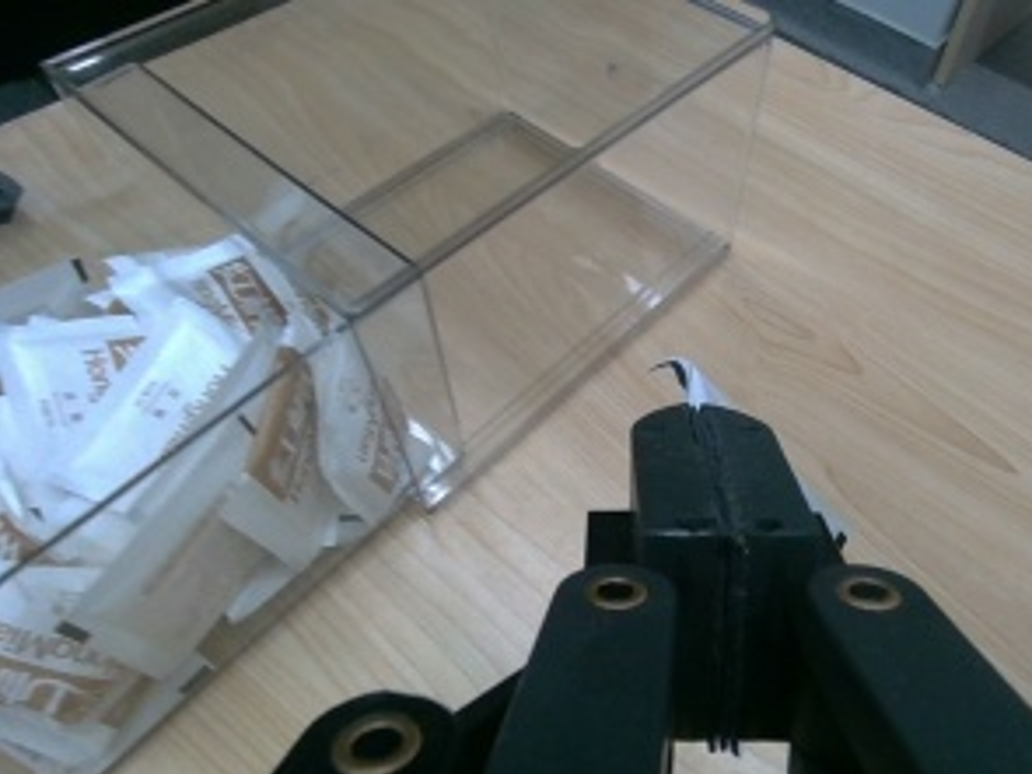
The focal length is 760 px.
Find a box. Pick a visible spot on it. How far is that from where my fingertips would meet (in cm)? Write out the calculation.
Where the fingertips would meet: pixel (688, 464), depth ≈ 11.2 cm
Box: pixel (369, 201), depth ≈ 37.0 cm
Forward = object depth - fingertip depth = 37.0 - 11.2 = 25.8 cm
Right of the fingertips ≈ -13.5 cm
Down from the fingertips ≈ -11.3 cm
Distance = √(forward² + right² + down²) = √(25.8² + (-13.5)² + (-11.3)²) = 31.2 cm
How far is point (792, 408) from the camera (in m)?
0.311
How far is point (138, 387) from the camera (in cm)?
22.8
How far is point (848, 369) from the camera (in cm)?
32.3
